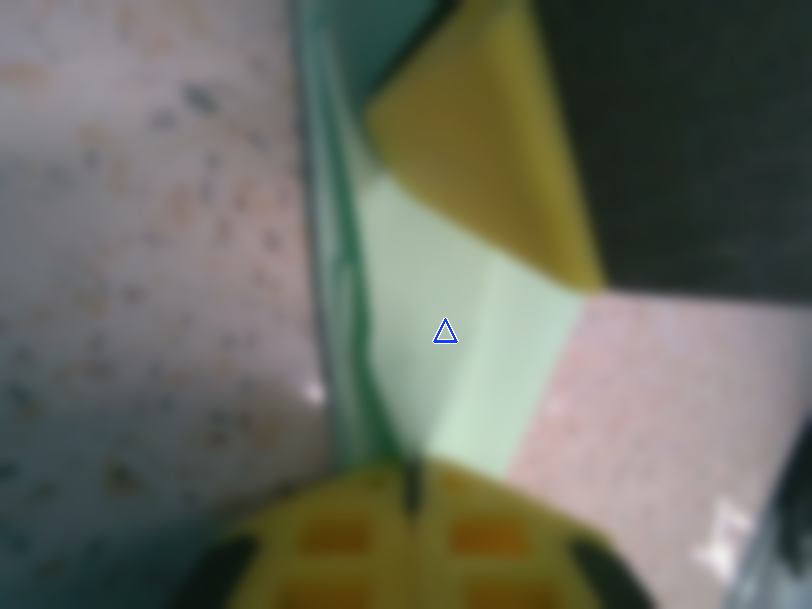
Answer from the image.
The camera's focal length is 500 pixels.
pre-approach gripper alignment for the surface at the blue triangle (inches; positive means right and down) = [0, -1]
